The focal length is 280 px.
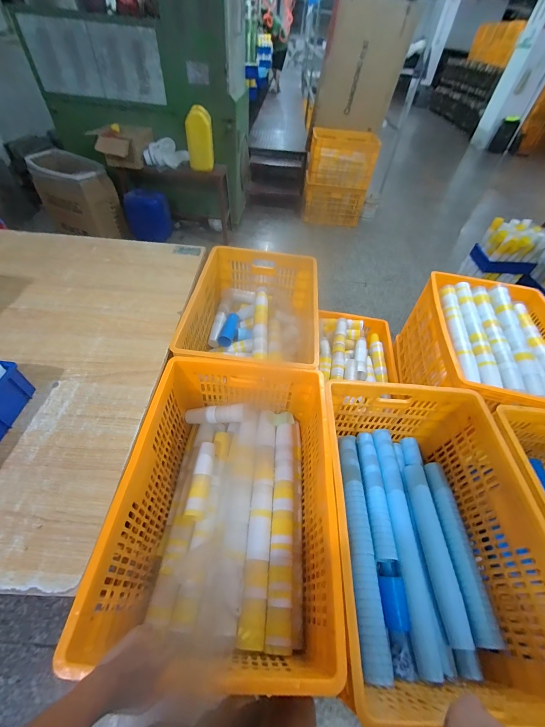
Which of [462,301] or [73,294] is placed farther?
[462,301]

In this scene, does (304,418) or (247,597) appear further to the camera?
(304,418)

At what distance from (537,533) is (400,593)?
0.352 meters

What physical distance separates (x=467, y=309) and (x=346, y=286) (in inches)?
52.94

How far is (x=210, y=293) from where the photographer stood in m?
1.223

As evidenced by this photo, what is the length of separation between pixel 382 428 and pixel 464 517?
329mm

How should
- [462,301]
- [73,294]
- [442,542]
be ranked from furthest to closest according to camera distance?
[462,301] > [73,294] > [442,542]

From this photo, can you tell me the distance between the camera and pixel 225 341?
1.235 meters

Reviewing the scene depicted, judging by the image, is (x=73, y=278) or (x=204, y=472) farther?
(x=73, y=278)

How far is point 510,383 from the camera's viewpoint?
89.1 cm

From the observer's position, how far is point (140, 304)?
96.2cm

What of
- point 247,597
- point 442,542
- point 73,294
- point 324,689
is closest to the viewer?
point 324,689

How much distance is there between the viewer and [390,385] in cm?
83.3

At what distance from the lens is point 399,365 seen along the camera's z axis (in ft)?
4.495

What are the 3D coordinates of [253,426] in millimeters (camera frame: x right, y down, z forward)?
(-65, 213, 970)

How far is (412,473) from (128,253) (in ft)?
4.322

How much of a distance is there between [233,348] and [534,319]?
4.125ft

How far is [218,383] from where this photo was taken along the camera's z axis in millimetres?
938

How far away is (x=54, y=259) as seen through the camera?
1082 mm

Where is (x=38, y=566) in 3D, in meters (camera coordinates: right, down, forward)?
(-0.422, 0.365, 0.511)

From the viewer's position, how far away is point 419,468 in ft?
3.069

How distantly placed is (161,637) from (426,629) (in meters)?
0.633

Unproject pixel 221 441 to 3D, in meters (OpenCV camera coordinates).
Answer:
(-0.177, 0.269, 0.982)
